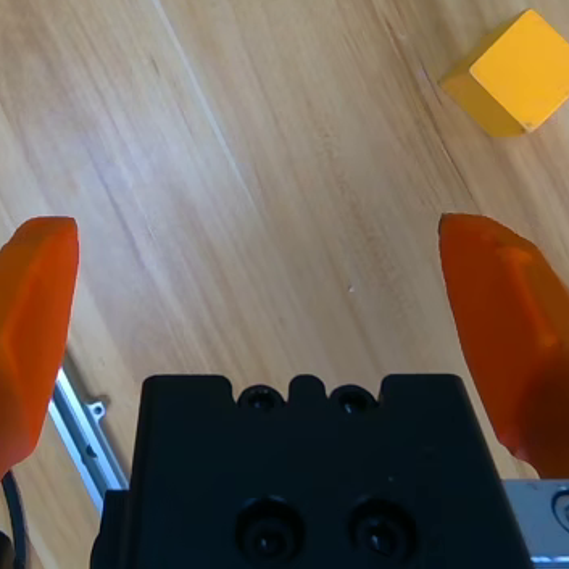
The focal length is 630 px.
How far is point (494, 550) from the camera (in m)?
0.062
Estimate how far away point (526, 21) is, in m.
0.265
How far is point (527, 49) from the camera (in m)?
0.265
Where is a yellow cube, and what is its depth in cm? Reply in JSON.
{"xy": [523, 71], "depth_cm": 26.5}
